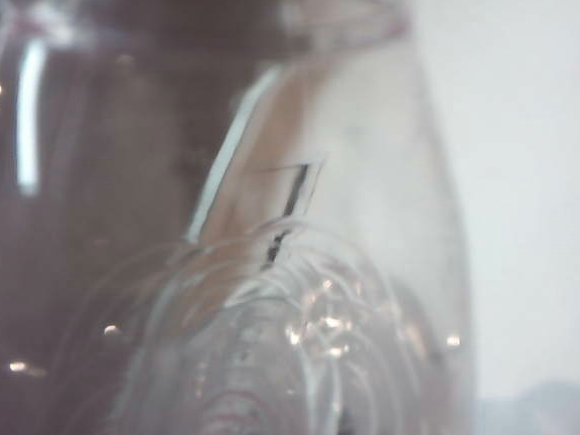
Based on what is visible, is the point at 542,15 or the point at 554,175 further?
the point at 542,15

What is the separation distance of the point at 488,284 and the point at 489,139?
0.268 ft

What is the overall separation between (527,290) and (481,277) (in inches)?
0.87

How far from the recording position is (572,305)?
177 mm

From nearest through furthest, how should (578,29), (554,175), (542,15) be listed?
(554,175)
(578,29)
(542,15)

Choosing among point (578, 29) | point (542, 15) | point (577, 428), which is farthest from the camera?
point (542, 15)

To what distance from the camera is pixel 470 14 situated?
299mm

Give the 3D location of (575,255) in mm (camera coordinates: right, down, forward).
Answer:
(116, 15, 185)

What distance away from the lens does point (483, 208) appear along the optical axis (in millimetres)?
226

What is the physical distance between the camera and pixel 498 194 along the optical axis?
22.3 cm

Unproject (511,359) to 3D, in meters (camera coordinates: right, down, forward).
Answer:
(0.091, 0.058, 0.185)

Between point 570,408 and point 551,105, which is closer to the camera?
point 570,408

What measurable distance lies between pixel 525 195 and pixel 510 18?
0.407ft

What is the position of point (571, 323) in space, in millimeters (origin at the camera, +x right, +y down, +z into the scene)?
(109, 41, 174)

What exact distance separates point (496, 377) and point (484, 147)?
0.12 metres

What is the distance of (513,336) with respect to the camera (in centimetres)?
18.9

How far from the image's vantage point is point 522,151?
0.22 meters

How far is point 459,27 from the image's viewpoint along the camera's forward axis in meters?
0.30

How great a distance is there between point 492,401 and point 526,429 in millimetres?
16

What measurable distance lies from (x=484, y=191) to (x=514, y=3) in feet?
0.42

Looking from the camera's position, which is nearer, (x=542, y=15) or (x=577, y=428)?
(x=577, y=428)

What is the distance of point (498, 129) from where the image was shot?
0.24 meters

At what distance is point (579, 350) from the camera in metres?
0.17
